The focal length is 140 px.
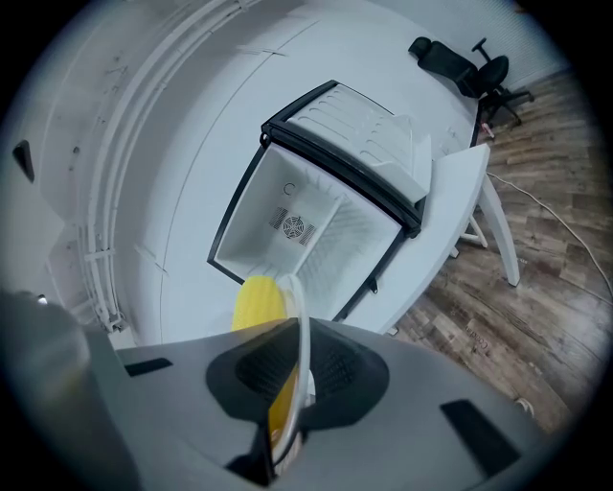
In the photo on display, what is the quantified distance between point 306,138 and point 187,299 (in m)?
1.752

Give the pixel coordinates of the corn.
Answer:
(259, 302)

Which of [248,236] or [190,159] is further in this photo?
[190,159]

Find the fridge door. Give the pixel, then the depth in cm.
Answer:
(373,134), 34.0 cm

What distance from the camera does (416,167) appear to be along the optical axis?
0.333 meters

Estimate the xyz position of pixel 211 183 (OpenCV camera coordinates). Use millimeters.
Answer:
(-739, -505, 1010)

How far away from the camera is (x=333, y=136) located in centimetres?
30.8

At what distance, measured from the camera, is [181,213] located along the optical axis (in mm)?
1074

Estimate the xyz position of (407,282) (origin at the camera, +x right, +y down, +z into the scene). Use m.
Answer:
(0.248, 0.086, 0.293)

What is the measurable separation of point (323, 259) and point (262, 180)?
1.240 ft

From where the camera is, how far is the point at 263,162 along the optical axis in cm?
34.8

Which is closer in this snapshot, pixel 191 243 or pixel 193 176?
pixel 193 176

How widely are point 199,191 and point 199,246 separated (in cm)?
47.8

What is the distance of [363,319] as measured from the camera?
1.188 feet

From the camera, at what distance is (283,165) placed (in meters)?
0.435

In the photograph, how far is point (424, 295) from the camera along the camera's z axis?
83.4 centimetres

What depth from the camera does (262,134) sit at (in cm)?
30.2

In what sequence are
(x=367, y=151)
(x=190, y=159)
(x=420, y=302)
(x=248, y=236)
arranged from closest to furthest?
(x=367, y=151)
(x=248, y=236)
(x=420, y=302)
(x=190, y=159)

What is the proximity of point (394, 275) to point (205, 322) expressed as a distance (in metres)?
1.728
